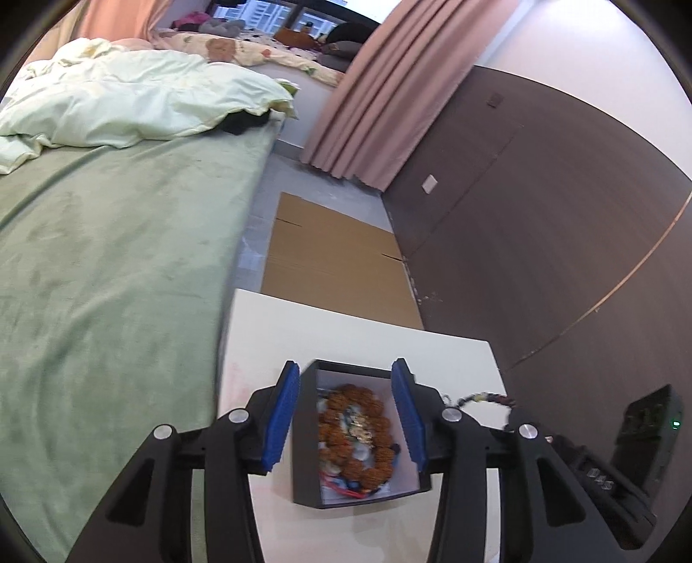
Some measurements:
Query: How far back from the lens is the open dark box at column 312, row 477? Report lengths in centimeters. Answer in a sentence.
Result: From where the picture was taken, the open dark box at column 312, row 477 is about 15.6 centimeters away.
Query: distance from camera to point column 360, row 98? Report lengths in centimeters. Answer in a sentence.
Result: Relative to the camera, point column 360, row 98 sits at a depth of 117.2 centimeters.
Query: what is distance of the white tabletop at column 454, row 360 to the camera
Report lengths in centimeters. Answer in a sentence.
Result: The white tabletop at column 454, row 360 sits 38.8 centimeters from the camera.
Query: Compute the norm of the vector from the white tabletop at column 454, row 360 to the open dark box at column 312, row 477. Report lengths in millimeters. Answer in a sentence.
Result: The real-world distance between the white tabletop at column 454, row 360 and the open dark box at column 312, row 477 is approximately 305 millimeters.
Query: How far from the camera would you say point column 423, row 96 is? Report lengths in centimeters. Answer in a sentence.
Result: Measured from the camera, point column 423, row 96 is 117.6 centimeters away.
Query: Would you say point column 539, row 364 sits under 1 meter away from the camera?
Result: yes
